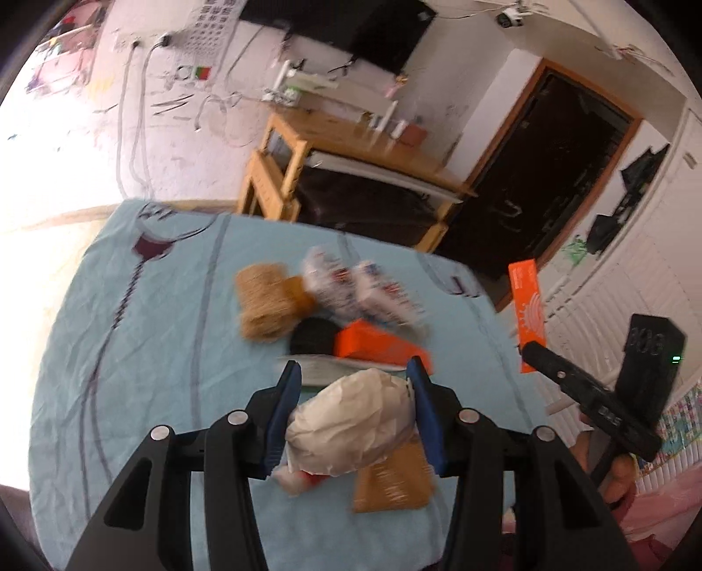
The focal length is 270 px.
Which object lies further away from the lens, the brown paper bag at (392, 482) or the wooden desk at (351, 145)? wooden desk
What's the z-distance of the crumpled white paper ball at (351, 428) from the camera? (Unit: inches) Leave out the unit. 3.1
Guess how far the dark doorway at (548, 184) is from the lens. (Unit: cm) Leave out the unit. 171.7
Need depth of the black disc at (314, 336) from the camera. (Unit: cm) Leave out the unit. 22.3
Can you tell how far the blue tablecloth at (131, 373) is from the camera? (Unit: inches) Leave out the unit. 5.5
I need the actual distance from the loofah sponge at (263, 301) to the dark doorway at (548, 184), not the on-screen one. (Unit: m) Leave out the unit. 2.528
